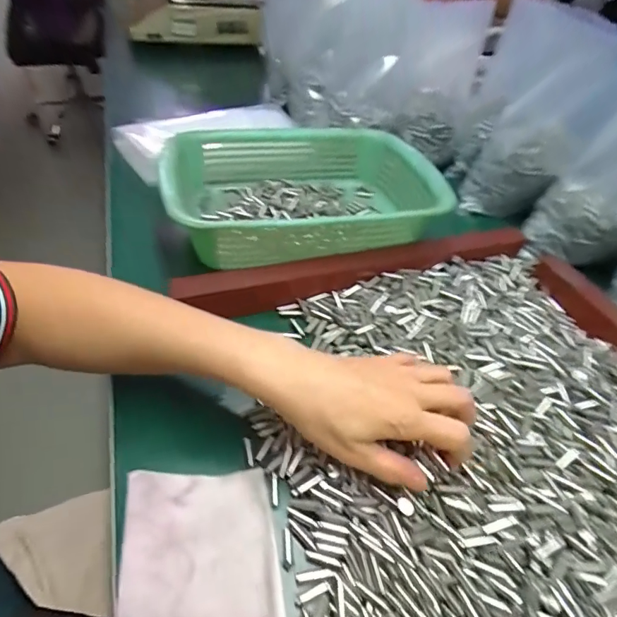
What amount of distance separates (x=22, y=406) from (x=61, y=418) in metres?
0.035

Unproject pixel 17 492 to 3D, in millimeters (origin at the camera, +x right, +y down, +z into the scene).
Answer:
(-292, 184, 411)

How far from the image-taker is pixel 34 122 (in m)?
1.774

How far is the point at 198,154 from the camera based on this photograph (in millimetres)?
505

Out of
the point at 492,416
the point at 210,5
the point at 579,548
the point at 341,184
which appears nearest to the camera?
the point at 579,548

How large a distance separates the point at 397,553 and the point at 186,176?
1.498ft

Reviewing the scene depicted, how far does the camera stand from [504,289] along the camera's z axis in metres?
0.428

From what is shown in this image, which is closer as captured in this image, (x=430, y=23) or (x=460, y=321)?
(x=460, y=321)

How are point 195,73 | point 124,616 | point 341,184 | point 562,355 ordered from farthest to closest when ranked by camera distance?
point 195,73
point 341,184
point 562,355
point 124,616

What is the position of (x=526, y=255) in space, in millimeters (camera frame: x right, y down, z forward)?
(263, -63, 492)

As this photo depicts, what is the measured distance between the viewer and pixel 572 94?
1.562ft

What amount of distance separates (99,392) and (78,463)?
84 millimetres

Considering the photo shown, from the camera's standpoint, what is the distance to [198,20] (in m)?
0.871

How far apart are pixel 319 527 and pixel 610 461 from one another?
231 millimetres

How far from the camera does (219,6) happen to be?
85.3cm

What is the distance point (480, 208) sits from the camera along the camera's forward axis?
0.570m

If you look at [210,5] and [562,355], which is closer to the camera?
[562,355]

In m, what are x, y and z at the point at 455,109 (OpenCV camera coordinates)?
(0.220, -0.297, 0.611)

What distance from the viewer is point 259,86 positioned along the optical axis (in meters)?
1.151

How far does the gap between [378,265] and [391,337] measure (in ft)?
0.275

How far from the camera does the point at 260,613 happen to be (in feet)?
0.736

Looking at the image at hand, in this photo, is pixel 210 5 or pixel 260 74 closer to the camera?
pixel 210 5

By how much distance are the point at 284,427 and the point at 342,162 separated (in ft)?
1.296
